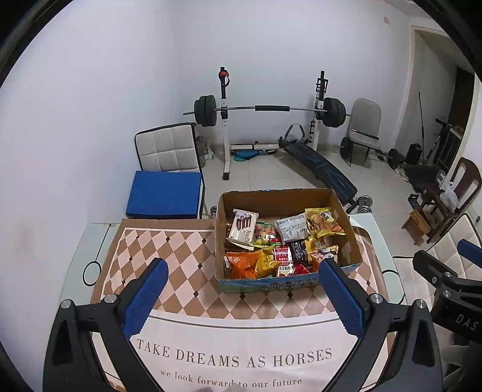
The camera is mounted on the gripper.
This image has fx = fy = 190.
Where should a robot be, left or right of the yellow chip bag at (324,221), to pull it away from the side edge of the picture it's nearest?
left
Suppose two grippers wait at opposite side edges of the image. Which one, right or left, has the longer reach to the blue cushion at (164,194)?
right
